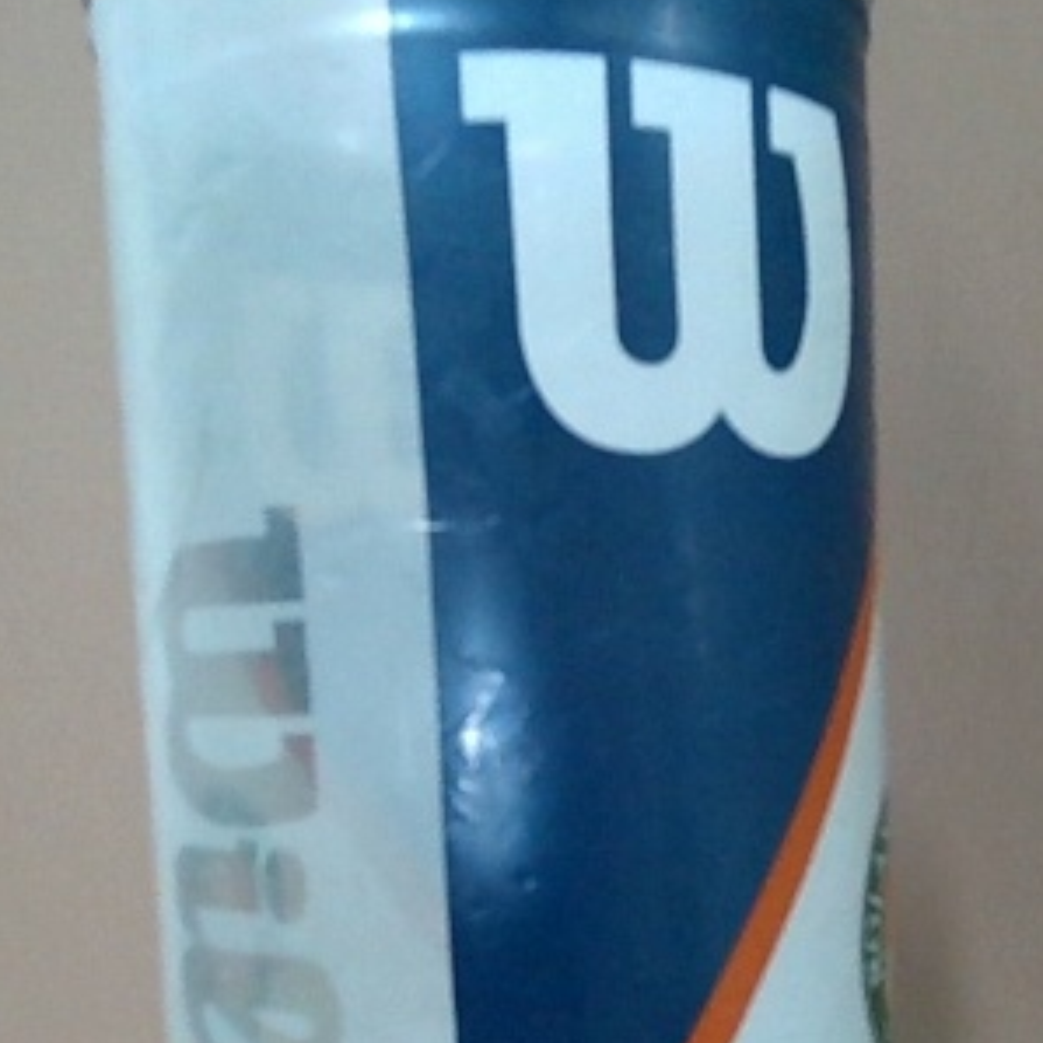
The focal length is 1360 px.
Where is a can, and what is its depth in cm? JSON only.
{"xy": [488, 113], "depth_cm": 10.1}
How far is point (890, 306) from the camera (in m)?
0.37
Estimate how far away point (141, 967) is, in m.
0.33
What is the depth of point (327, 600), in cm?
10.6
